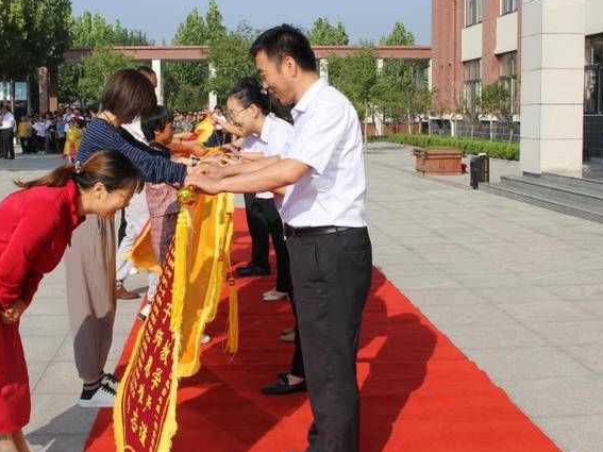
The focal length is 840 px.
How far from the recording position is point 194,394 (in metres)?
4.84

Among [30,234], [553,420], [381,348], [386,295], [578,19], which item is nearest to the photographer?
[30,234]

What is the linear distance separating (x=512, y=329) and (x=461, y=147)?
73.9 feet

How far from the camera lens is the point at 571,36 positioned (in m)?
14.8

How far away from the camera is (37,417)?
446 centimetres

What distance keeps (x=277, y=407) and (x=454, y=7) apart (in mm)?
34107

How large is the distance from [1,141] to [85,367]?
26028 mm

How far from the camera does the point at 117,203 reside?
10.9 feet

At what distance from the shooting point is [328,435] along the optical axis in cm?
343

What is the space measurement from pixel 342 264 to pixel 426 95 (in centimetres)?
3301

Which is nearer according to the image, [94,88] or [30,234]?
[30,234]

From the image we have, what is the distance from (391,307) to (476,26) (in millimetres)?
28909

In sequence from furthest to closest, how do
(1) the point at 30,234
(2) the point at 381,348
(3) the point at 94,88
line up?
(3) the point at 94,88, (2) the point at 381,348, (1) the point at 30,234

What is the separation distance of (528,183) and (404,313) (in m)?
8.69

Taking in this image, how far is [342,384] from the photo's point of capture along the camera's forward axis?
11.3 feet

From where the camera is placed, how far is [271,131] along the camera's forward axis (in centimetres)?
550

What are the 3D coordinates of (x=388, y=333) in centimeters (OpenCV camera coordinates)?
(63, 78, 617)

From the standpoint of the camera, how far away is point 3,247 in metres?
3.19

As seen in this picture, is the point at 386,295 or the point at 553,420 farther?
the point at 386,295

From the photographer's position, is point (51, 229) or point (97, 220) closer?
point (51, 229)

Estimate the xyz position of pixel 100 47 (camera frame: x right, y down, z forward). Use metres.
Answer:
(-12.01, -10.68, 49.59)

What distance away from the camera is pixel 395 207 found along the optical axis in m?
14.0

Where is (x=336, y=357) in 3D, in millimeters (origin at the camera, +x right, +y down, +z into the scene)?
(140, 531, 3427)
